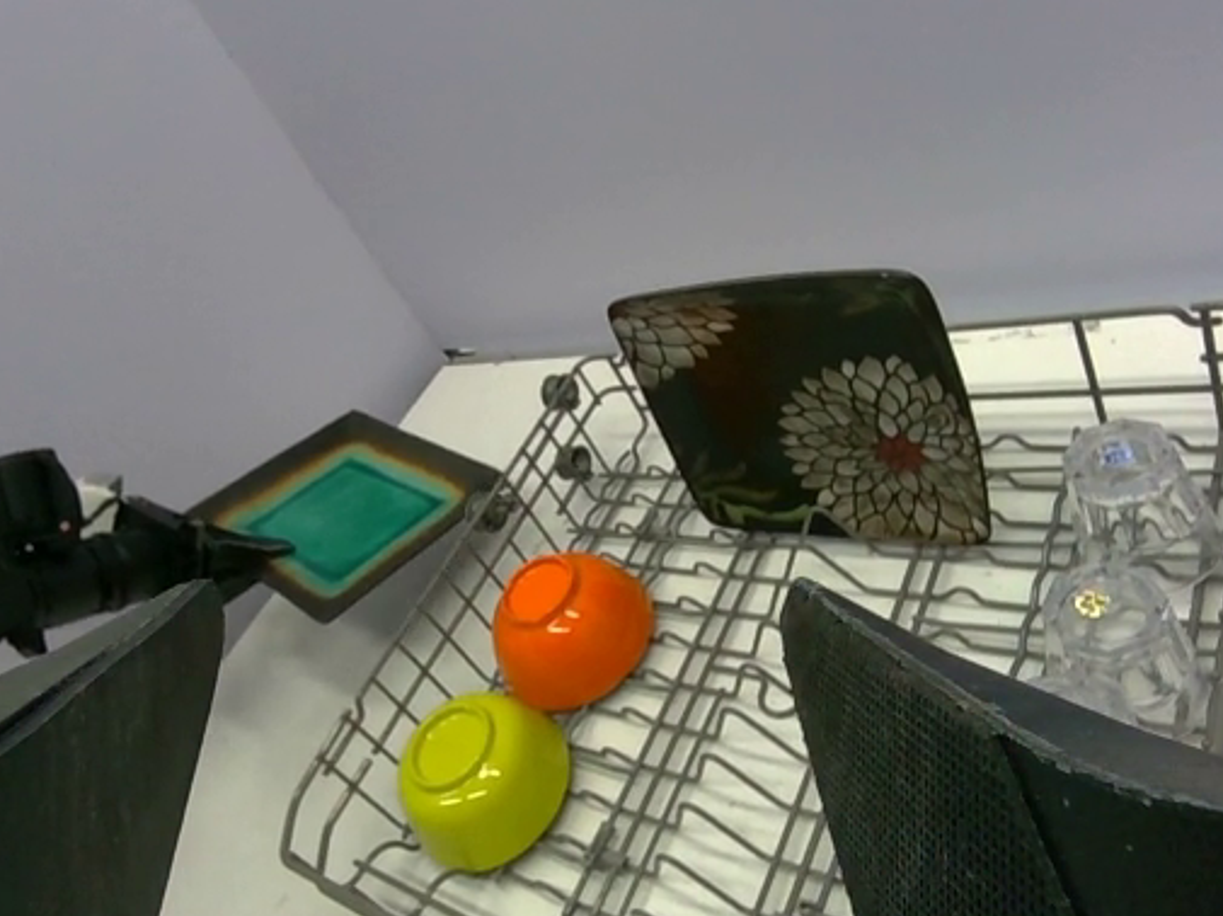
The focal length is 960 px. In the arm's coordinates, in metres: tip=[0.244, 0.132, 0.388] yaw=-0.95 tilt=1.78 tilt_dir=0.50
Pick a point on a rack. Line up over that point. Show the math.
Rack: pixel (681, 897)
Where the gripper would land: below the image
Offset right in the image ≈ -0.115 m
Offset up in the image ≈ 0.152 m
Image right, in the arm's axes = (cos(yaw), sin(yaw)) = (cos(-0.95), sin(-0.95)) = (0.582, -0.813)
Image up, in the arm's axes = (-sin(yaw), cos(yaw)) = (0.813, 0.582)
Move = offset right * image right + offset up * image up = -0.115 * (0.582, -0.813) + 0.152 * (0.813, 0.582) = (0.057, 0.182) m
Target = tip + move = (0.244, 0.132) + (0.057, 0.182) = (0.301, 0.314) m
Distance to move = sqrt(0.057^2 + 0.182^2) = 0.191 m
Lined up before the move (within 0.02 m)? 0.191 >= 0.02, so no
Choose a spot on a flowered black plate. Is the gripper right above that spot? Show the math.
Flowered black plate: pixel (805, 393)
Where the gripper would land: below the image
Offset right in the image ≈ 0.048 m
Offset up in the image ≈ 0.356 m
Image right, in the arm's axes = (cos(yaw), sin(yaw)) = (cos(-0.95), sin(-0.95)) = (0.582, -0.813)
Image up, in the arm's axes = (-sin(yaw), cos(yaw)) = (0.813, 0.582)
Move = offset right * image right + offset up * image up = 0.048 * (0.582, -0.813) + 0.356 * (0.813, 0.582) = (0.317, 0.168) m
Target = tip + move = (0.244, 0.132) + (0.317, 0.168) = (0.561, 0.300) m
Distance to move = sqrt(0.317^2 + 0.168^2) = 0.359 m
Lined up (within 0.02 m)? 0.359 >= 0.02, so no
